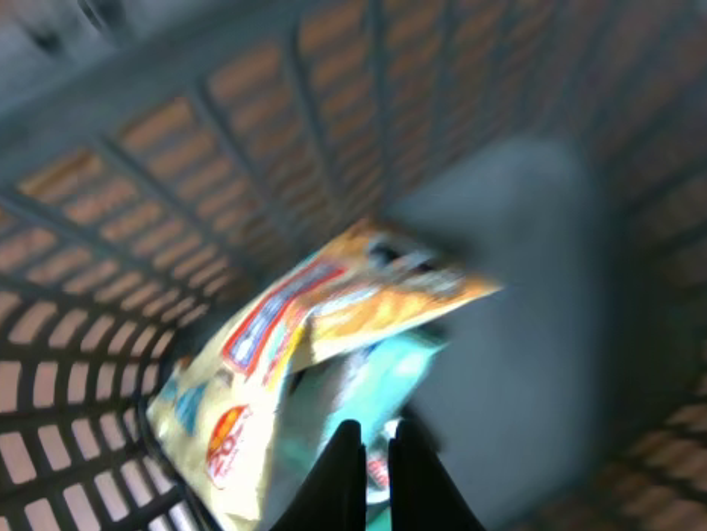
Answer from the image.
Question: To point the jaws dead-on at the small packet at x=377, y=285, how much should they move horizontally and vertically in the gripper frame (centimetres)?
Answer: right 0.3 cm, down 5.4 cm

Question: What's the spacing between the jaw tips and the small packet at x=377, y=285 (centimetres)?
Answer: 18.0 cm

